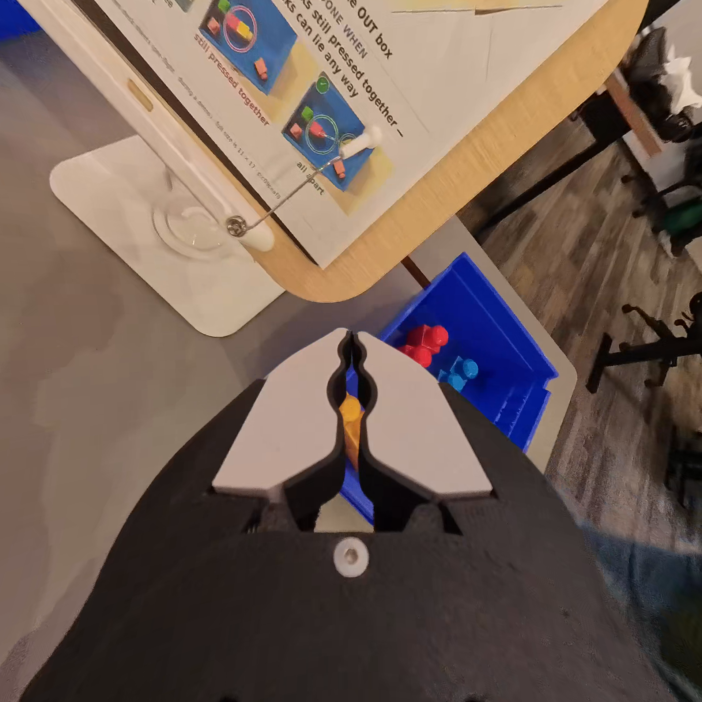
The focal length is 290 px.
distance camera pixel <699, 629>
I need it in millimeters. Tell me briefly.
Seen from the camera, pixel <699, 629> lies at a depth of 468 millimetres.
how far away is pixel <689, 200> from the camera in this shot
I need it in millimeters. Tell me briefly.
Along the camera's viewing axis, pixel <689, 200> is 3113 millimetres out.
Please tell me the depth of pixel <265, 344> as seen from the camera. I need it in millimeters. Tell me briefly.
Pixel <265, 344> sits 339 millimetres from the camera.
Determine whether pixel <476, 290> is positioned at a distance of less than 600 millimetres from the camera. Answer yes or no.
yes
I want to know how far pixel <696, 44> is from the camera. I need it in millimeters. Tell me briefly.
The camera sees pixel <696, 44> at a depth of 2525 millimetres.
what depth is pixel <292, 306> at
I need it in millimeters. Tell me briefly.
The z-distance from the camera to pixel <292, 306> is 363 millimetres.
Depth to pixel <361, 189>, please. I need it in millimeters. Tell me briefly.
The camera sees pixel <361, 189> at a depth of 171 millimetres.
